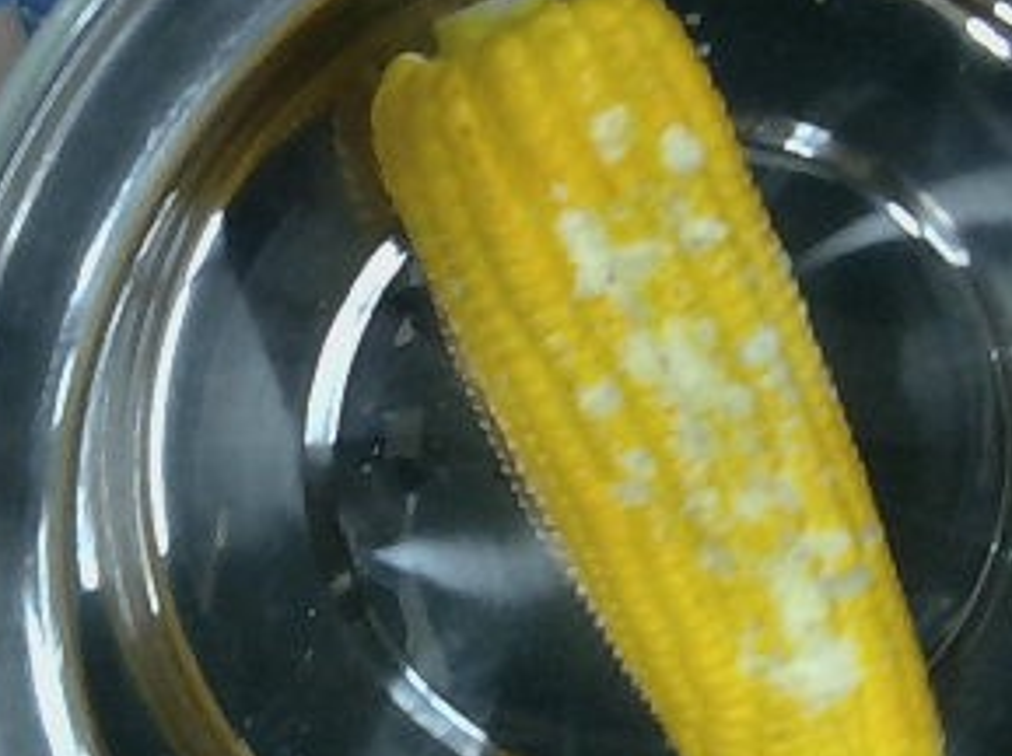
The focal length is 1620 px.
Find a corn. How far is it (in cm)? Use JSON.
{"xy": [562, 166], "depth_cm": 24.1}
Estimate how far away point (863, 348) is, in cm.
31.2
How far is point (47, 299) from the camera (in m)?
0.207
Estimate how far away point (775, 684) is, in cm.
25.2
